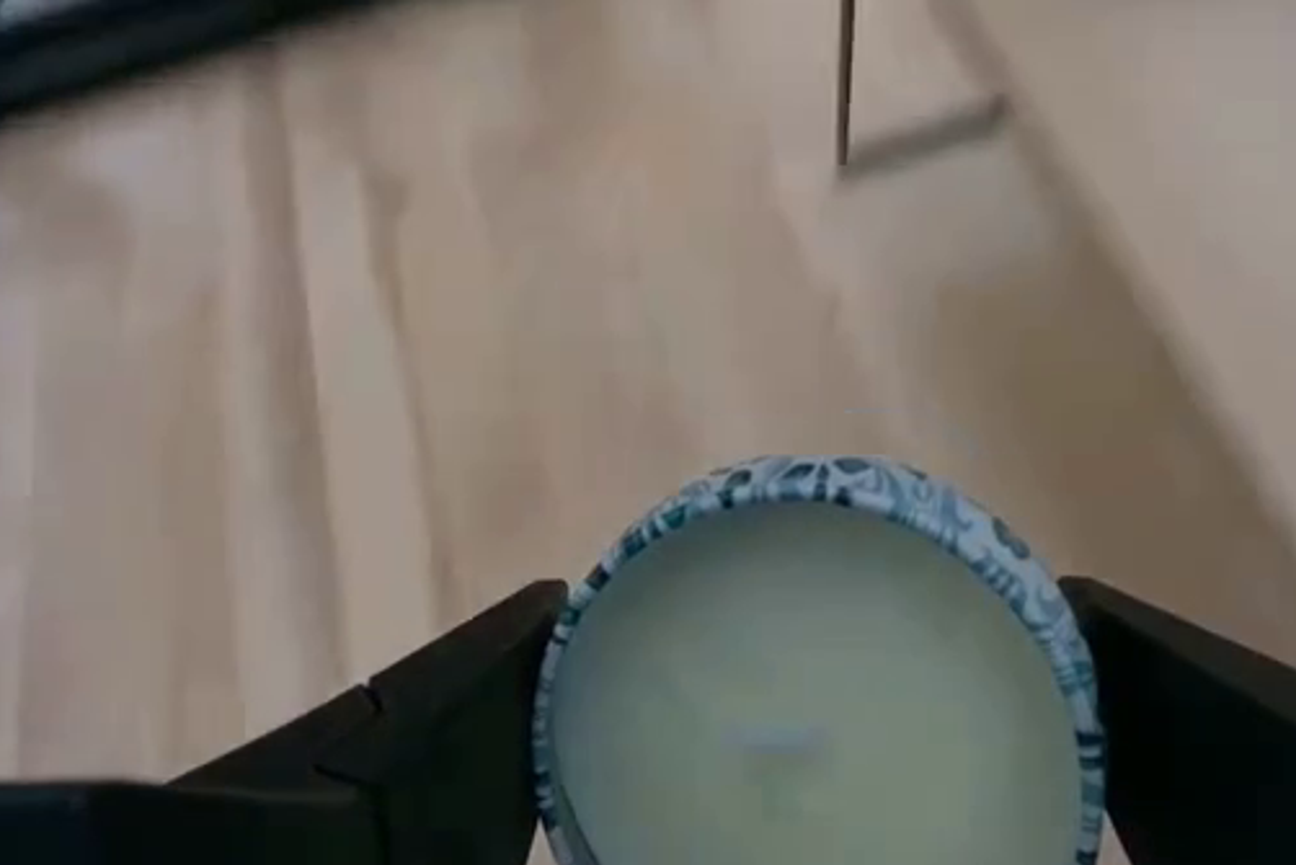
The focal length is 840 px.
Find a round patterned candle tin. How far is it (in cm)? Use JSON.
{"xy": [811, 698], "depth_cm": 8.8}
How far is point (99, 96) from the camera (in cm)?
49.4
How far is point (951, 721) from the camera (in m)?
0.085
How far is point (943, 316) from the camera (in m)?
0.366
